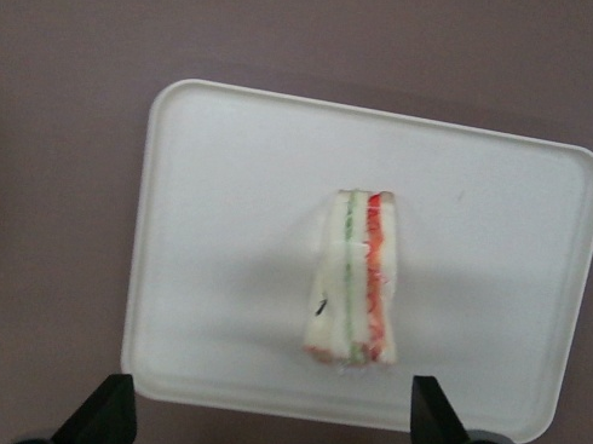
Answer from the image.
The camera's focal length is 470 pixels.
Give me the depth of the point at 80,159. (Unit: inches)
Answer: 15.2 in
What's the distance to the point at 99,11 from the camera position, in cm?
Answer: 37.4 cm
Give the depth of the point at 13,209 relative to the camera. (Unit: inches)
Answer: 15.3 in
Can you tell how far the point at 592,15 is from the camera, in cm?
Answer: 37.6 cm
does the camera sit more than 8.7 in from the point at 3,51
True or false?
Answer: true
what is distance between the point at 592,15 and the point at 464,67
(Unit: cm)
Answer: 11.3 cm
